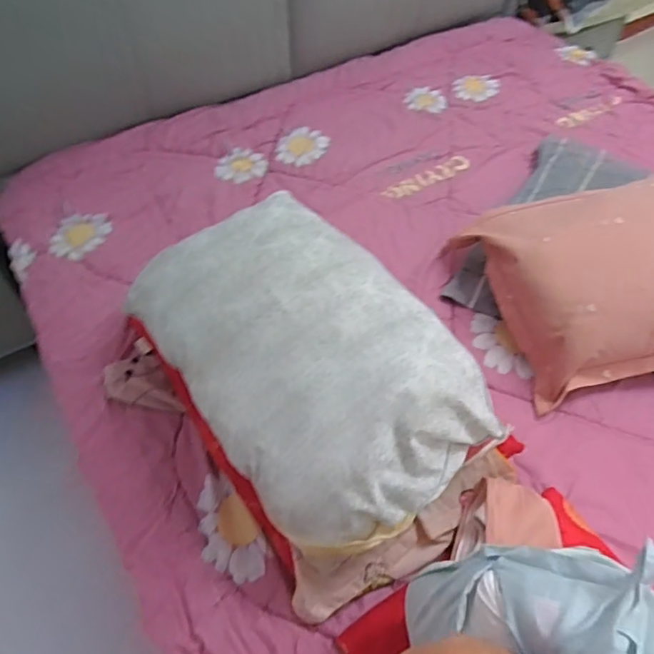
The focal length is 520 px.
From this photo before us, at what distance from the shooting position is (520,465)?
837mm

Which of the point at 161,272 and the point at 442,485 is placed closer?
the point at 442,485

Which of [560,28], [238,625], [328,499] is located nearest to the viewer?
[328,499]

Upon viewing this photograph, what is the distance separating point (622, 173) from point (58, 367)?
1270 mm

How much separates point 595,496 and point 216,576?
23.51 inches

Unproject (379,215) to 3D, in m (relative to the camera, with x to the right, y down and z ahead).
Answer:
(0.119, -0.252, 1.182)

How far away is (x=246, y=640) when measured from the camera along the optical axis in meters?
0.704

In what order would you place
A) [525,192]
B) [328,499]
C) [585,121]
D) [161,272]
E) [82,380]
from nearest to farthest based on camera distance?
[328,499], [161,272], [82,380], [525,192], [585,121]

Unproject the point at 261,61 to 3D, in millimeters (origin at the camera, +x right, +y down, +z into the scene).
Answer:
(-181, -738, 1442)

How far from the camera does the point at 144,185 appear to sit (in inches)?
48.12

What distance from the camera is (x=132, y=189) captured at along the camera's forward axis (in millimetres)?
1213

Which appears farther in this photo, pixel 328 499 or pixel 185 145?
pixel 185 145

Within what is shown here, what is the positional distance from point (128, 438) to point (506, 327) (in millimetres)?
705

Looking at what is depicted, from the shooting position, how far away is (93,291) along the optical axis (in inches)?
40.97

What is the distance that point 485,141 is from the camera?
1365 mm

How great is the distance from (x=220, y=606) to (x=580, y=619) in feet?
1.580

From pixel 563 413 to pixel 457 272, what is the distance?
34.3 centimetres

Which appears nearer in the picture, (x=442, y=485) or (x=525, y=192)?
(x=442, y=485)

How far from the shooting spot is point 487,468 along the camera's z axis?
2.675ft

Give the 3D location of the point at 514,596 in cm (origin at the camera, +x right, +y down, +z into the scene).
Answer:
(16.6, 23.9, 46.1)

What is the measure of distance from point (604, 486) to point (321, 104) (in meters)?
1.174

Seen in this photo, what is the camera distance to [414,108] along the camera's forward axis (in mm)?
1433

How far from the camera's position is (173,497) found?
0.812 metres
